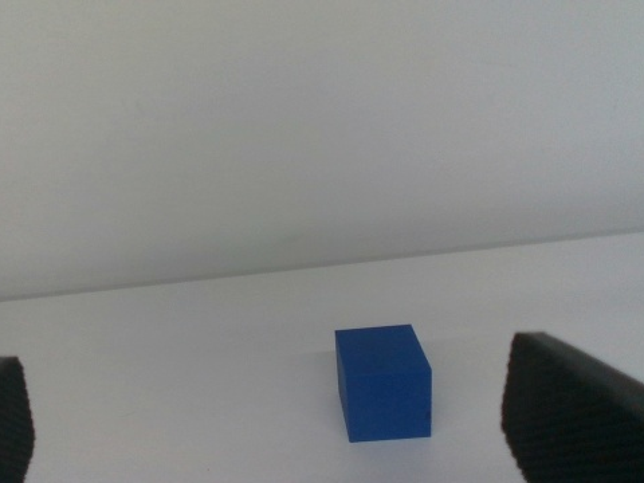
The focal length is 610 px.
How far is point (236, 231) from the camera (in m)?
0.63
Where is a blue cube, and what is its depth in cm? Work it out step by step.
Position in the image: (383, 364)
Edges: (381, 328), (389, 439)
Apparent span = √((389 - 381)² + (439 - 328)²) = 111 px
Physical span ≈ 6.7 cm
Distance = focal length · physical span / apparent span = 610 · 6.7 / 111 = 36.8 cm
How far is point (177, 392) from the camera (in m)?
0.44
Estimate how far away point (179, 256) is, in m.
0.64
